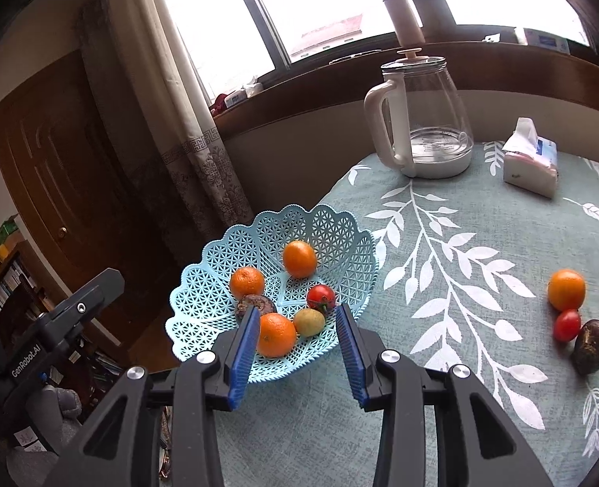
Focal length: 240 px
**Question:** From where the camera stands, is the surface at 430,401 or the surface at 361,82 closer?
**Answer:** surface at 430,401

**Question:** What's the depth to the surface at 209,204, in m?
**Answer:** 1.020

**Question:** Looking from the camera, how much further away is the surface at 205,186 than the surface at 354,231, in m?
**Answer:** 0.696

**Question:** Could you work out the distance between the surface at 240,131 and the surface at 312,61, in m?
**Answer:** 0.366

